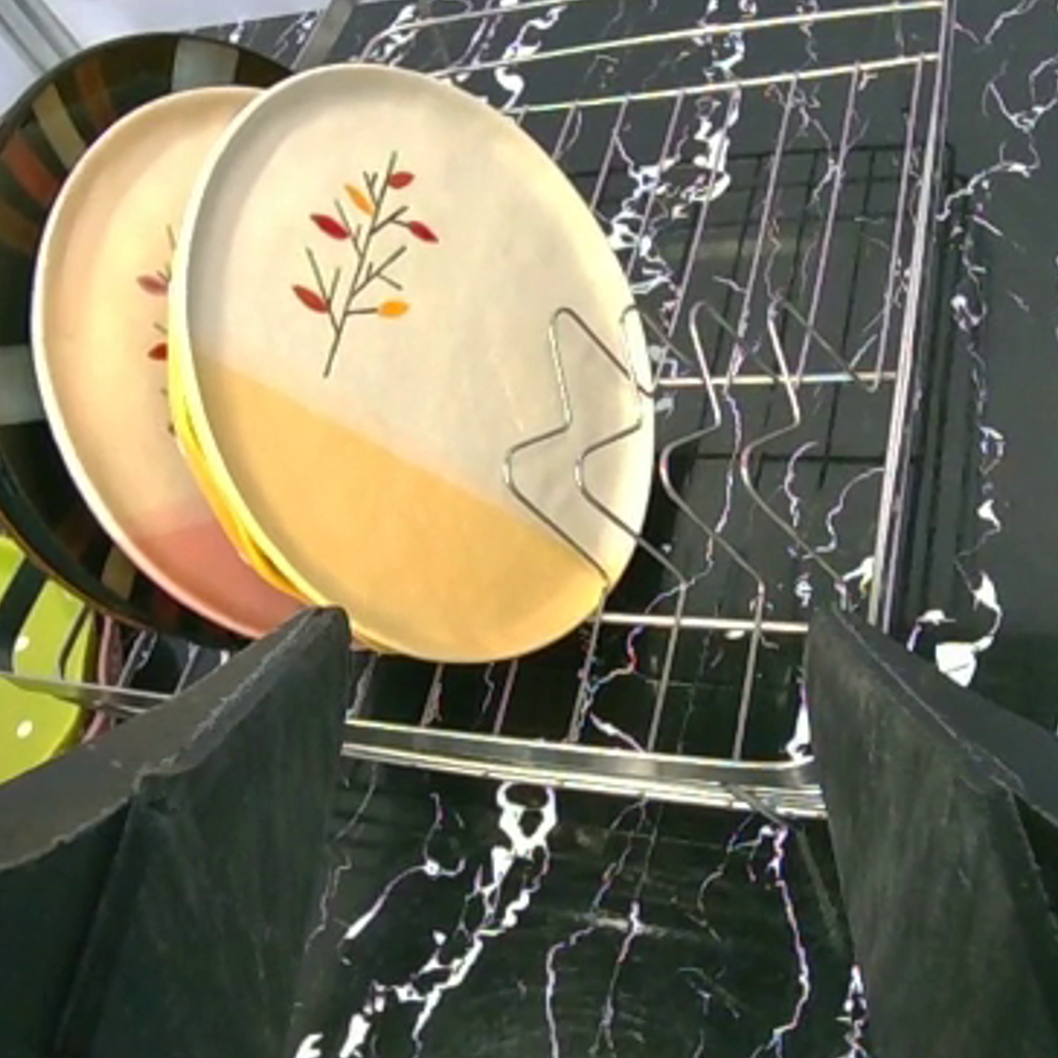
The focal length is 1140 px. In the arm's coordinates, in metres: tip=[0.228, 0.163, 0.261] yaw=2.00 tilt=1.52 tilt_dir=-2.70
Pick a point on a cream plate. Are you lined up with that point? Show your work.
Cream plate: pixel (106, 257)
Going straight down, the gripper lands at: (878, 1030)
Offset right in the image ~ -0.184 m
Offset up in the image ~ 0.208 m
Image right, in the arm's axes = (cos(yaw), sin(yaw)) = (cos(2.00), sin(2.00)) = (-0.416, 0.909)
Image up, in the arm's axes = (-sin(yaw), cos(yaw)) = (-0.909, -0.416)
Move = offset right * image right + offset up * image up = -0.184 * (-0.416, 0.909) + 0.208 * (-0.909, -0.416) = (-0.113, -0.254) m
New position = tip + move = (0.228, 0.163) + (-0.113, -0.254) = (0.115, -0.091) m
Distance to move = sqrt((-0.113)**2 + (-0.254)**2) = 0.278 m
Lined up (within 0.02 m)? 0.278 >= 0.02, so no
